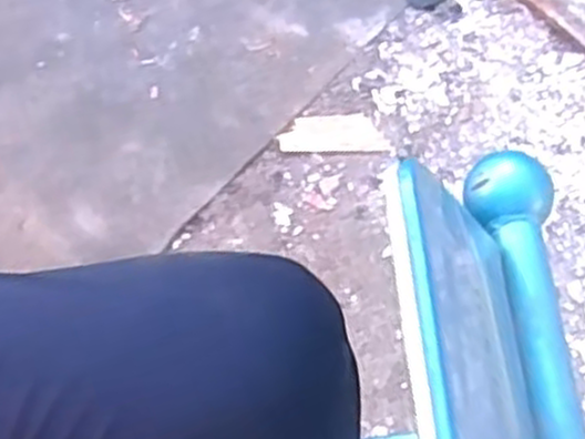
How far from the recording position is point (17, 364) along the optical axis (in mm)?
368

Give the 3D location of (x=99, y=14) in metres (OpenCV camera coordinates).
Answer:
(-0.298, -0.316, 1.362)

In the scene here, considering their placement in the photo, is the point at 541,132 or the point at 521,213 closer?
the point at 521,213

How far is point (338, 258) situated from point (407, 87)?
0.948 ft

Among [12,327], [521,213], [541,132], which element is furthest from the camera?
[541,132]

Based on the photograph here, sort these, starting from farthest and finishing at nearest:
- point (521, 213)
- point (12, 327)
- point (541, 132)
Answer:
1. point (541, 132)
2. point (521, 213)
3. point (12, 327)

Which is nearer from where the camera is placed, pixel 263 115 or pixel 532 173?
pixel 532 173

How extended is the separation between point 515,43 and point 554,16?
0.238ft

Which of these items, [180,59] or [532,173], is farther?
[180,59]

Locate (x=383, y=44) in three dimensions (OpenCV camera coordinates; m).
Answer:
(0.137, -0.261, 1.303)

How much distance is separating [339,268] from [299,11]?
0.423 meters

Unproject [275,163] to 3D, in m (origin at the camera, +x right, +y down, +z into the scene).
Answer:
(-0.024, -0.079, 1.237)

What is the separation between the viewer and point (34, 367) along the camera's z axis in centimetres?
36.7

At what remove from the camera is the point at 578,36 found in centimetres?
127.3

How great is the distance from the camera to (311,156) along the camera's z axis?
123.8 cm

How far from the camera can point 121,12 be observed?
136.6 centimetres

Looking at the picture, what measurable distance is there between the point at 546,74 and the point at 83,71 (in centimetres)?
68.3

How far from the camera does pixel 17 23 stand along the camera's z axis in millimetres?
1373

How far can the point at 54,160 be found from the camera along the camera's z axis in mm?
1251

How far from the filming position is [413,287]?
12.45 inches

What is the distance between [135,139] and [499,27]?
56.3 centimetres

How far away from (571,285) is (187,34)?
2.202 feet

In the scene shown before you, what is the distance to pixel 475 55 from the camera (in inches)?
50.68
